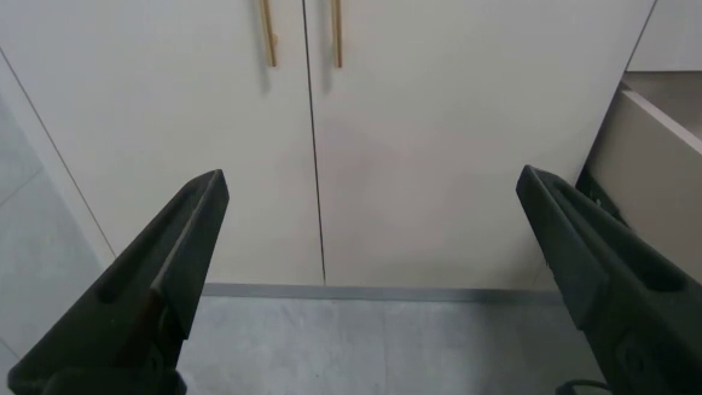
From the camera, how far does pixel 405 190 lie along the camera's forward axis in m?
0.589

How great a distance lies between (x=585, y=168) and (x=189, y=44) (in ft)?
1.878

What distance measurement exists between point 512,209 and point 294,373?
476 millimetres

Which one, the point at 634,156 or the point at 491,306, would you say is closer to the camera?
the point at 634,156

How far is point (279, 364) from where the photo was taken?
2.360ft

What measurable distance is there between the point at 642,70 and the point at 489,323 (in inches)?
20.26

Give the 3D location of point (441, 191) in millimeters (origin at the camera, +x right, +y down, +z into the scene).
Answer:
(136, -10, 590)

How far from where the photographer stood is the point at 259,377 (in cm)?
70.2

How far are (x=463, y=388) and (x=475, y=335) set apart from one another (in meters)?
0.109

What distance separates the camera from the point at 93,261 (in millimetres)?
673

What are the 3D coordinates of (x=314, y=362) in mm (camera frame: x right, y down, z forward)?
(-67, 306, 721)

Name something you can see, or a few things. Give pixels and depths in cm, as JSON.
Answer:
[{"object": "grey tiled floor", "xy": [371, 350], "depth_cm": 73.9}]

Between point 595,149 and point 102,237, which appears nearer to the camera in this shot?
point 595,149

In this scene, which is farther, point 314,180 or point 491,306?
point 491,306

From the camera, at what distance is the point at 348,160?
55.7 cm

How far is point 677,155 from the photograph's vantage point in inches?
16.08

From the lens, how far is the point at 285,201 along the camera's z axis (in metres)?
0.605

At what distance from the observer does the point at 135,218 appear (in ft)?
2.072
